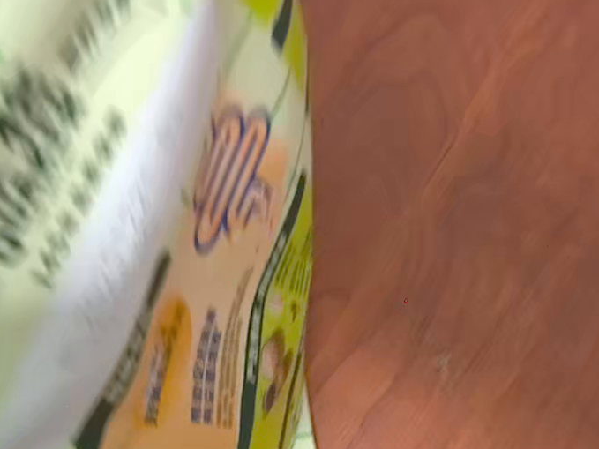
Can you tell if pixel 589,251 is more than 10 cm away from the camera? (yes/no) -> Yes
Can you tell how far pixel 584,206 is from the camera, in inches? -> 10.6
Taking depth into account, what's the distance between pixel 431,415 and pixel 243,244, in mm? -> 144
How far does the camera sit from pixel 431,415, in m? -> 0.255
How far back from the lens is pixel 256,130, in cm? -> 14.0
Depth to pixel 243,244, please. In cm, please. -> 14.4
